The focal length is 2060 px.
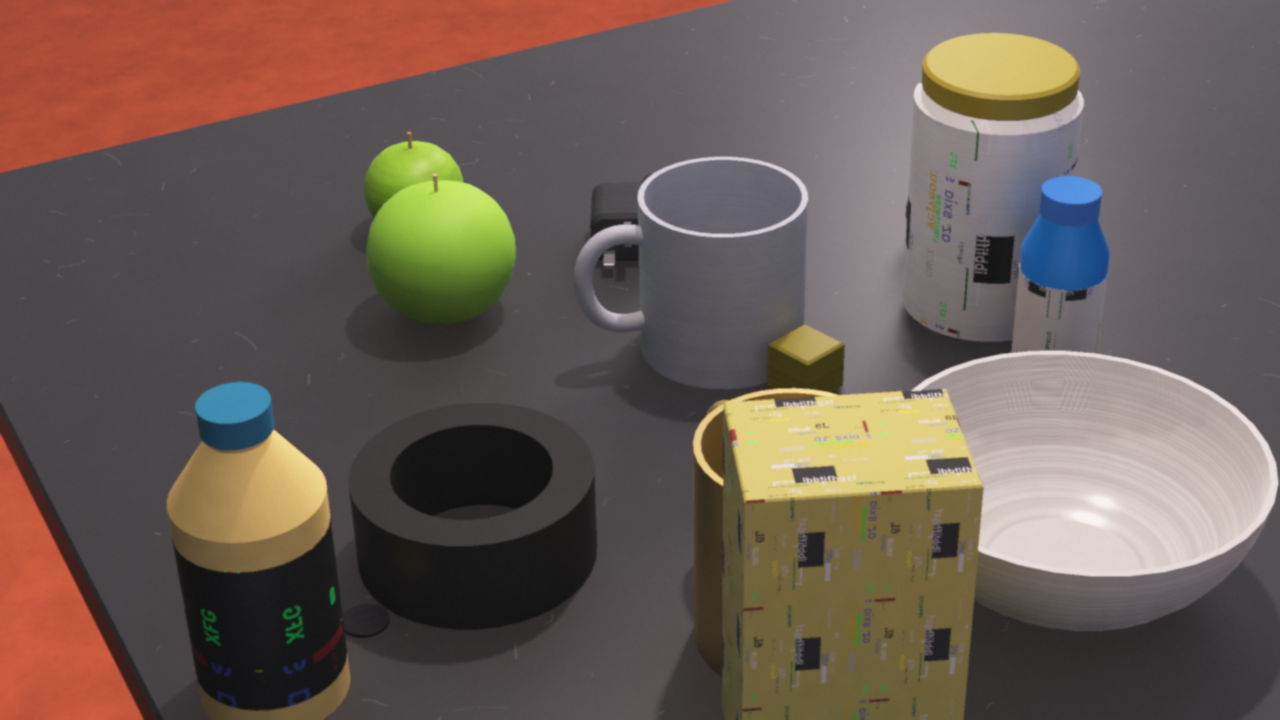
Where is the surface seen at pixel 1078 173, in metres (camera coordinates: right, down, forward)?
(0.277, -0.118, 1.300)

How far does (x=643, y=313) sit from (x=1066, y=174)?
0.236 metres

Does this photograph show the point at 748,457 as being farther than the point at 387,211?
No

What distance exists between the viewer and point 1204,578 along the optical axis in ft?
2.859

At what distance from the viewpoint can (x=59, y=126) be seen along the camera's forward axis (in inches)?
112.03

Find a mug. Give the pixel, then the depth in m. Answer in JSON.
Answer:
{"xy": [710, 278], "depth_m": 1.062}

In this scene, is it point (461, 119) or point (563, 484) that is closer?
point (563, 484)

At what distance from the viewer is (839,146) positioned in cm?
133.8

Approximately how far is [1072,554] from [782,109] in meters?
0.505

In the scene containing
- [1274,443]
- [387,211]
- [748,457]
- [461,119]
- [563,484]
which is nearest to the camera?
[748,457]

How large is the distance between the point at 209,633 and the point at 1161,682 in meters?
0.409

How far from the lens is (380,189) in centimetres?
121.5

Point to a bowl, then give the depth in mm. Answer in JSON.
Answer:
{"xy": [1105, 486], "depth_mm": 996}

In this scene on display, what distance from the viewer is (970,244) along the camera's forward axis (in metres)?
1.093

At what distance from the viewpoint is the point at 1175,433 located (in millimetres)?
983

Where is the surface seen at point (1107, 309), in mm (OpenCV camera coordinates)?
(264, -28, 1160)

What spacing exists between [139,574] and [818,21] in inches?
29.05

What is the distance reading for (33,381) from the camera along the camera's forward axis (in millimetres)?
1118

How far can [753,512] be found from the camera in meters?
0.750
